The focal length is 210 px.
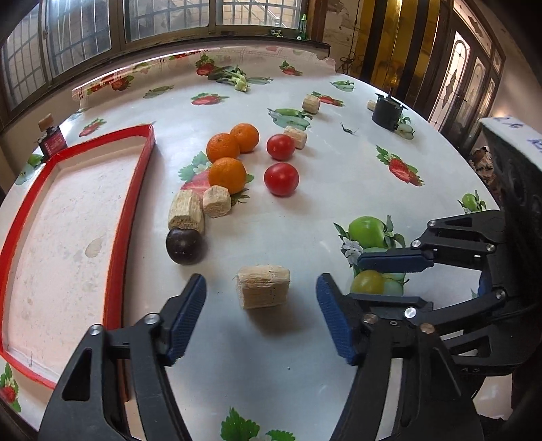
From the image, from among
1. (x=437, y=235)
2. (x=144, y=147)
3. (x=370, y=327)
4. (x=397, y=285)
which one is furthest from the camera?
(x=144, y=147)

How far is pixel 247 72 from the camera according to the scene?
505mm

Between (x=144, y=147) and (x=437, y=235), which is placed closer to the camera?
(x=437, y=235)

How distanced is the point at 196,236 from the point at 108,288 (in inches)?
2.88

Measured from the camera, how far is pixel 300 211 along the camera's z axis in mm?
187

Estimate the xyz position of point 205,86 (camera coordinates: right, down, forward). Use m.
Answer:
(-0.134, -0.332, 0.419)

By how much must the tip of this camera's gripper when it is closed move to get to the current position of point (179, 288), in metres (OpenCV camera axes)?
(-0.058, 0.013, 0.006)

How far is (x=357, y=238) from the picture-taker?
0.567ft

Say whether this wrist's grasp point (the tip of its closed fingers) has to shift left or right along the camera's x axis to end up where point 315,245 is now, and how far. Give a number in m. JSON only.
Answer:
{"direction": "right", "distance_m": 0.045}

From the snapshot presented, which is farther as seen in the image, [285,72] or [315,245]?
[285,72]

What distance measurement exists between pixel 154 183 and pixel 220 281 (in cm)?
13.2

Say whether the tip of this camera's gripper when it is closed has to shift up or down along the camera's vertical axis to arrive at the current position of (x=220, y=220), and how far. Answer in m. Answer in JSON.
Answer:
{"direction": "up", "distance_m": 0.036}

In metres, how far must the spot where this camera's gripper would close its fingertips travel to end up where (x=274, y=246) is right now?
0.039

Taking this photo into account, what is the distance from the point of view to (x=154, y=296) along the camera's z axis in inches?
5.15

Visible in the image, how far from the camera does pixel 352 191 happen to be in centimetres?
21.0

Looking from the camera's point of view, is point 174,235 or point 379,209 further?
point 379,209

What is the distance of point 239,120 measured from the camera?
292mm

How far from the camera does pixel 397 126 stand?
32.6 cm

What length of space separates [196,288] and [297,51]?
0.749 m

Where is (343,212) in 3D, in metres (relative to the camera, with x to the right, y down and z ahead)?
(0.080, -0.010, 0.191)

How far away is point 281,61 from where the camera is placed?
53.4 cm

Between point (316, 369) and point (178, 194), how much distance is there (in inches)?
6.53

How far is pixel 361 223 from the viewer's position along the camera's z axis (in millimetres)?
184

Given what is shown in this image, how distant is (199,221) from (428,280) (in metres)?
0.216

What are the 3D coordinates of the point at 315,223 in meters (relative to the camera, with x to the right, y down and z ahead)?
(0.049, 0.000, 0.181)

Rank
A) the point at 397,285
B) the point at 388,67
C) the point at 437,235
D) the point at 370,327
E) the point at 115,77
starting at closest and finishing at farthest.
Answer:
1. the point at 370,327
2. the point at 437,235
3. the point at 397,285
4. the point at 115,77
5. the point at 388,67
